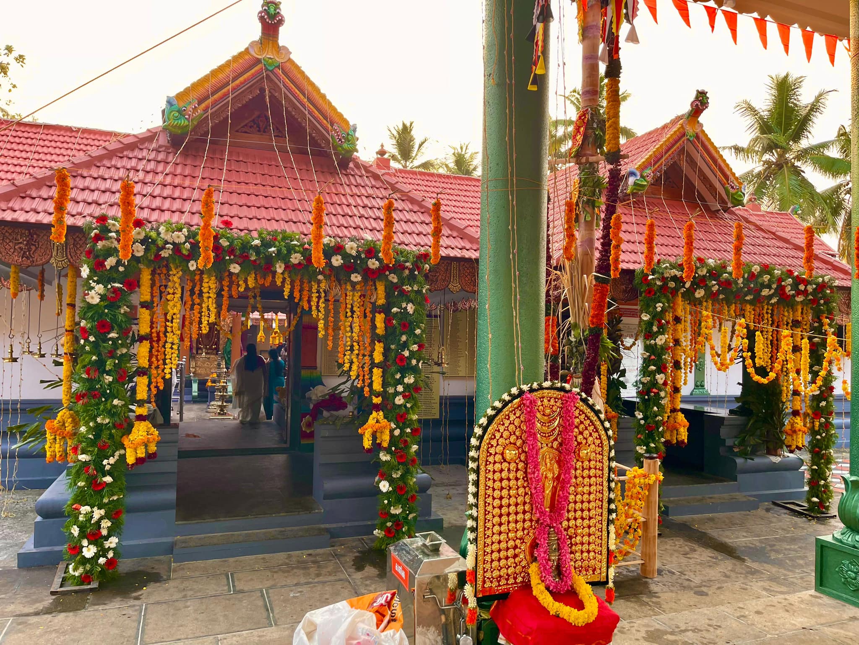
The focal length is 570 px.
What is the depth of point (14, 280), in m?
6.016
